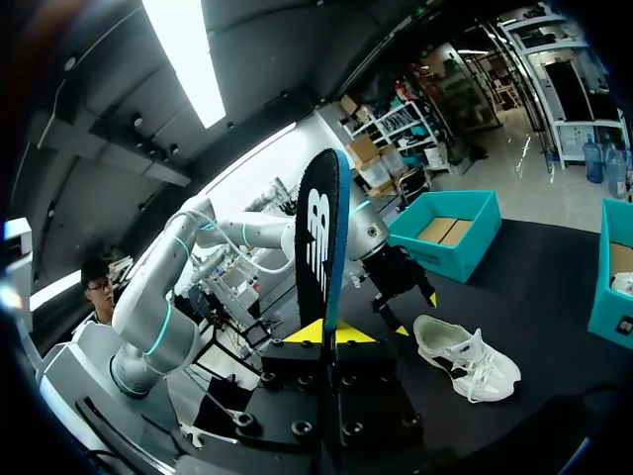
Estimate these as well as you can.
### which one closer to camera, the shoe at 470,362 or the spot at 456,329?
the shoe at 470,362

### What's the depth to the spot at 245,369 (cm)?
212.5 cm

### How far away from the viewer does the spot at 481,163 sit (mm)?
2577 mm

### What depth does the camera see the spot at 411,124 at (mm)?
2877 mm

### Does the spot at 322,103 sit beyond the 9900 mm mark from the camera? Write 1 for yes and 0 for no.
0

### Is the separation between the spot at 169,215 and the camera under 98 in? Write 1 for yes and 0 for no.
0

